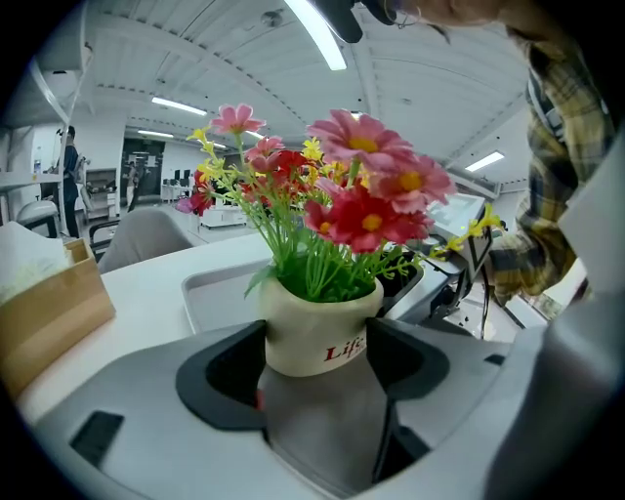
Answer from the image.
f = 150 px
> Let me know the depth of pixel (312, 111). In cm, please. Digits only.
267.6
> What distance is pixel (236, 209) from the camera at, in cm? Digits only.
312.8
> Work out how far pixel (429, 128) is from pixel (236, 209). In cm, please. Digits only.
449.0
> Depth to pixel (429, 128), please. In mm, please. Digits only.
2012
